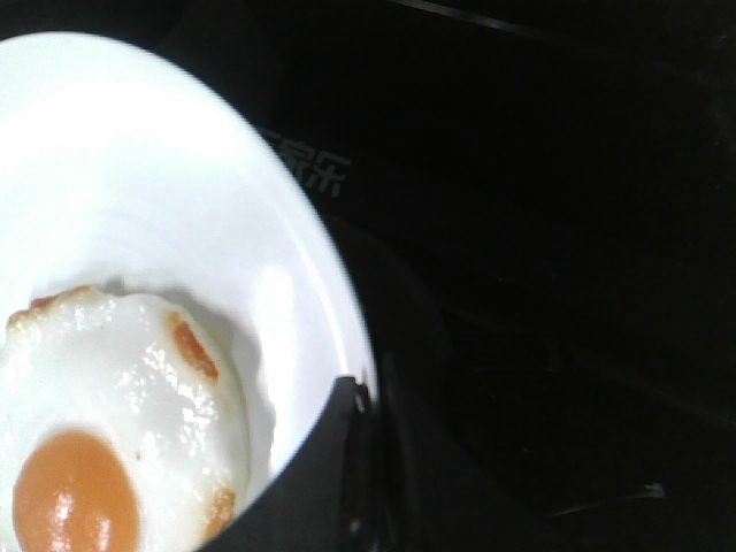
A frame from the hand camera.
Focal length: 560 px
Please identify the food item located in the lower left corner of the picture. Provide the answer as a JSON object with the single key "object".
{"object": "fried egg"}
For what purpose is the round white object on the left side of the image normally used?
It is normally used for holding and serving food.
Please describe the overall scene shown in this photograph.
A white plate holding a fried egg with an orange yolk and some browned edges occupies the left side of the view. It rests on a dark, glossy surface bearing faint Chinese characters, and dark gripper fingers are visible near the plate's rim at the bottom. The right side of the image is mostly black, with a few faint reflections.
Please report the distance between the lens and the plate at (x=174, y=174).
Roughly 12.9 centimeters
